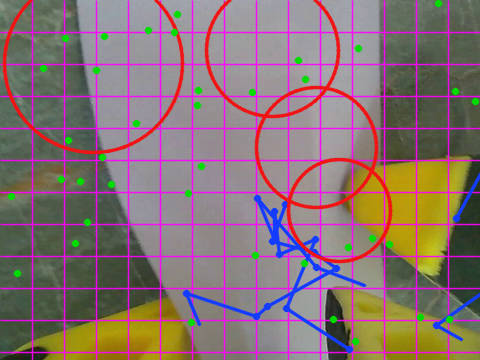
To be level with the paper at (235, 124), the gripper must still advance 0.04 m.
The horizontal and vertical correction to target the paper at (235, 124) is 0.01 m left and 0.03 m up.
